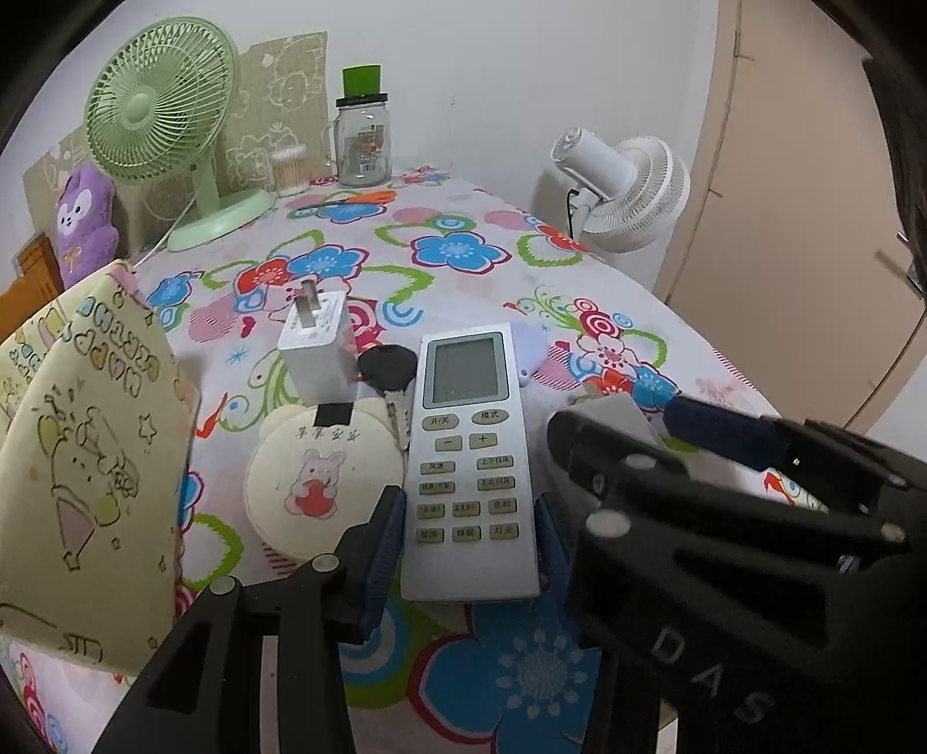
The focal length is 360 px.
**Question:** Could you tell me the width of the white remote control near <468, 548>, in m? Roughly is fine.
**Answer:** 0.04 meters

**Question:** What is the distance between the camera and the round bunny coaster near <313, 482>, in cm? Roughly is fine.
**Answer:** 13 centimeters

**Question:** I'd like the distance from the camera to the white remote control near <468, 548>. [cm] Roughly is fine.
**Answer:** 10 centimeters

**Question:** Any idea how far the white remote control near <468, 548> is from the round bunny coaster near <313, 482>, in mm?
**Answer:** 71 millimeters

